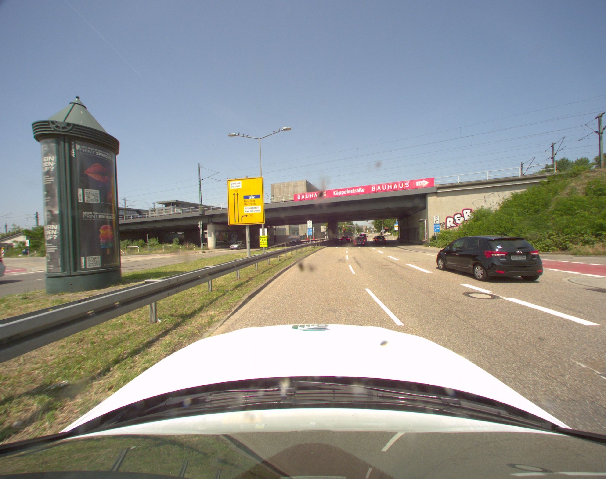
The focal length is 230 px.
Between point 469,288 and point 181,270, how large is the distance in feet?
36.1

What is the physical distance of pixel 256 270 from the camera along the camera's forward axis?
389 inches

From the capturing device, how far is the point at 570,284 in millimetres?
6972

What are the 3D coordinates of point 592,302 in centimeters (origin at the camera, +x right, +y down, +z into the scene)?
(650, 145, 517)

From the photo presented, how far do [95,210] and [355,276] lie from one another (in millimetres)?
8698

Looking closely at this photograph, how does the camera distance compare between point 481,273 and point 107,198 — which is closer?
point 107,198

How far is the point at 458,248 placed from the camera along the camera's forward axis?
9.34 m

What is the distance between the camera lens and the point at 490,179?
79.8 feet

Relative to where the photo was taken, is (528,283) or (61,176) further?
(528,283)

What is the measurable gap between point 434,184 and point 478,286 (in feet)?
72.0

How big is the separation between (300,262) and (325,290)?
8.00m

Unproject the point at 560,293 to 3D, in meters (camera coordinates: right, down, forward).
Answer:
(6.76, 1.47, 6.06)

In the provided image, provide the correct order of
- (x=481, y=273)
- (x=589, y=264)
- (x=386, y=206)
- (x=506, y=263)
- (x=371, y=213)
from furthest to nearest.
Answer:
1. (x=371, y=213)
2. (x=386, y=206)
3. (x=589, y=264)
4. (x=481, y=273)
5. (x=506, y=263)

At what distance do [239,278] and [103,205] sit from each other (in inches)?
173

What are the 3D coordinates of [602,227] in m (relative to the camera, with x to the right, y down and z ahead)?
(17.95, -0.65, 13.78)

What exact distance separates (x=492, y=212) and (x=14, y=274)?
3135 centimetres

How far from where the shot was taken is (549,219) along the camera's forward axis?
56.0 feet

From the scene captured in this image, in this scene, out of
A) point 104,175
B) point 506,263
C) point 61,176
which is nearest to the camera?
point 61,176

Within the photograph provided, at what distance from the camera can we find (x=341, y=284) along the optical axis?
306 inches

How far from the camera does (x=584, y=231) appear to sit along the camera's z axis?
14236 mm

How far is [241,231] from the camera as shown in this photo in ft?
167

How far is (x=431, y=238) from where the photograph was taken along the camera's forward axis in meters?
25.9

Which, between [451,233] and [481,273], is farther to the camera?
[451,233]
